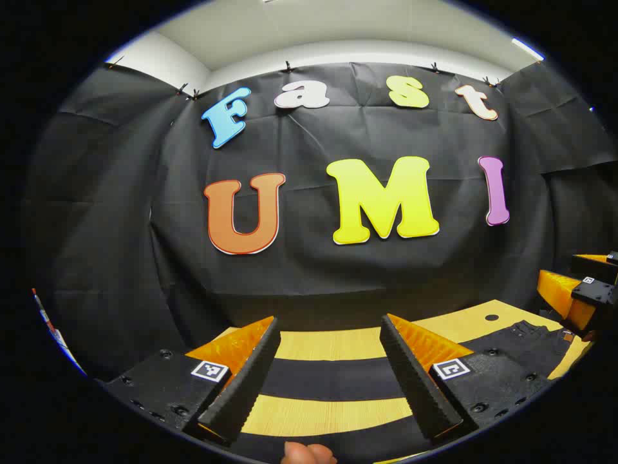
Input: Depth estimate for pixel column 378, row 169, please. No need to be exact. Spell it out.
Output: five hundred eighty-three millimetres
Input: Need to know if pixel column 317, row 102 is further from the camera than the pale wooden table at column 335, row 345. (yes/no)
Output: yes
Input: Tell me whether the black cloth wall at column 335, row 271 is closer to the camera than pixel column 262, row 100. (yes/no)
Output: yes
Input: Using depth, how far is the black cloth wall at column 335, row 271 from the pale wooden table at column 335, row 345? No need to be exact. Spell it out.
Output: two hundred forty-five millimetres
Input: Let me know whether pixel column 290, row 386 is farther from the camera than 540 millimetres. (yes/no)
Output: no
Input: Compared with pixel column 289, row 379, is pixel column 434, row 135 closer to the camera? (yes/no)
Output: no
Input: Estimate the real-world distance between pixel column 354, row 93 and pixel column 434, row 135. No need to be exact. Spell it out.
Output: three hundred sixty-four millimetres
